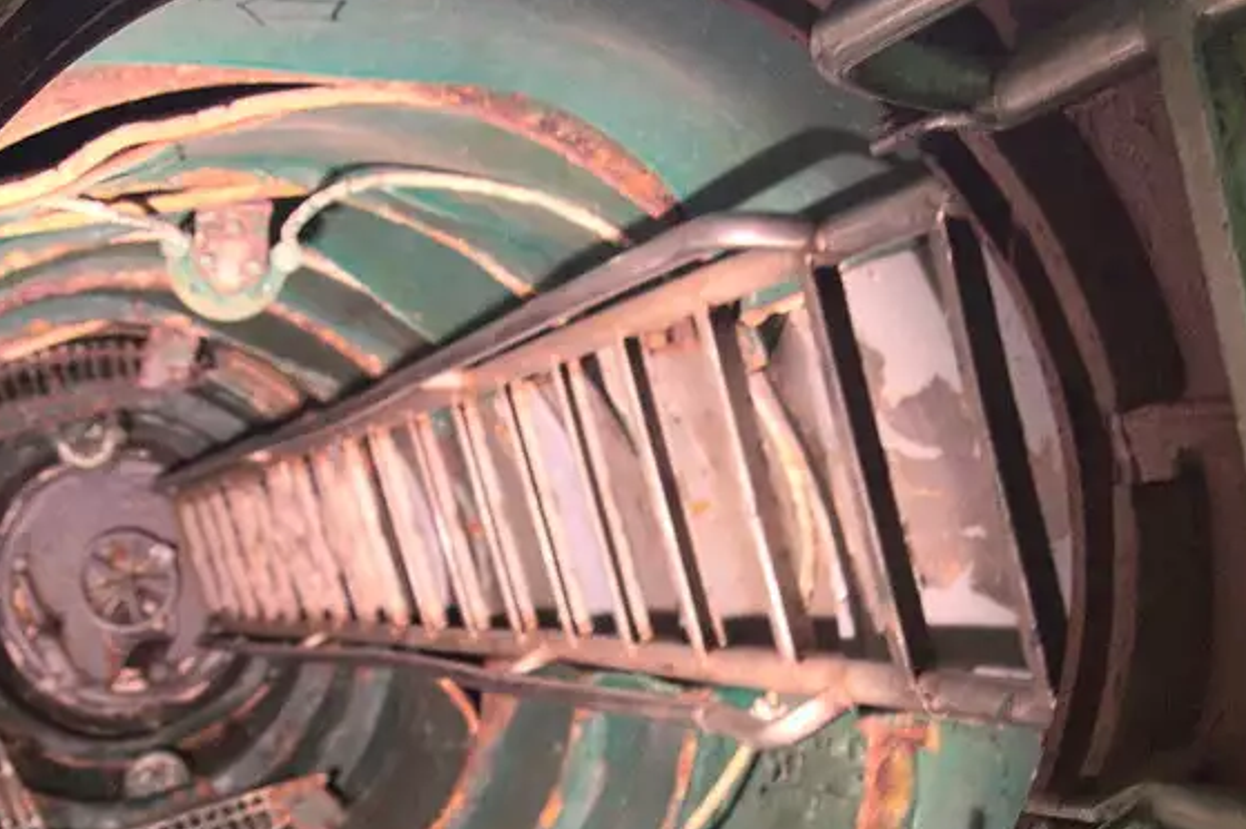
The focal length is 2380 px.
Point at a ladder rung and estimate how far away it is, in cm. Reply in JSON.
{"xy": [669, 504], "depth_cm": 222.6}
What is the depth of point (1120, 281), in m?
1.380
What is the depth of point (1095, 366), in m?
1.390
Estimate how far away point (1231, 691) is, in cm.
138.4
